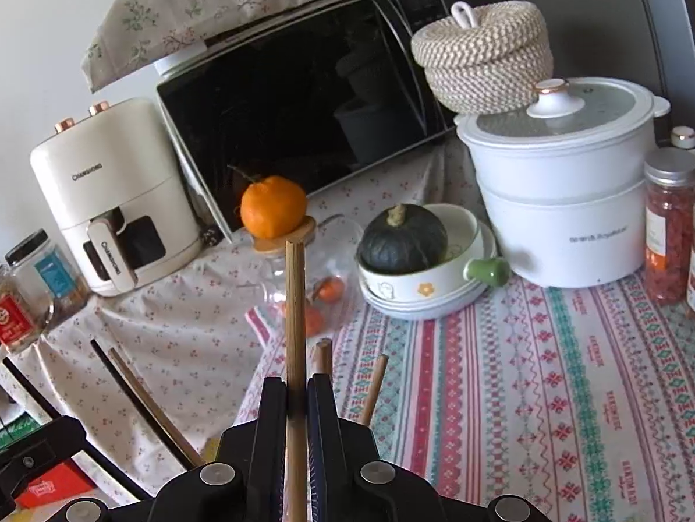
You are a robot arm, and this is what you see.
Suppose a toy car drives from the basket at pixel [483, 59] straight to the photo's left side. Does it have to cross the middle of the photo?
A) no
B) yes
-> B) yes
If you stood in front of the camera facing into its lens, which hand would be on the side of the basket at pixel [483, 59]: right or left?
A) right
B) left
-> B) left
